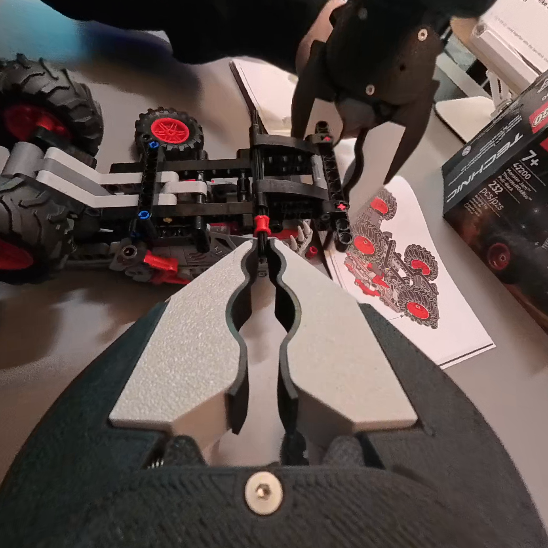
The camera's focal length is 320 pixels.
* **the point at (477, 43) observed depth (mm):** 374
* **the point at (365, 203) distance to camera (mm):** 242
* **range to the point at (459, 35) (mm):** 391
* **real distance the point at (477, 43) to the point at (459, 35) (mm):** 31
